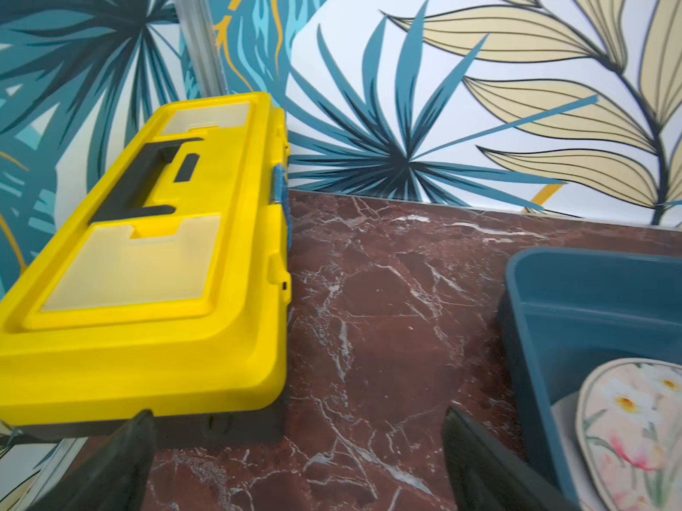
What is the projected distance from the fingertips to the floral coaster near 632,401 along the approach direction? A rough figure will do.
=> about 0.10 meters
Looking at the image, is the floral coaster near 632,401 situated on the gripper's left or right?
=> right
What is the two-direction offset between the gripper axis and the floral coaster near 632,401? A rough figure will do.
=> 0.27 meters to the right; 0.12 meters down
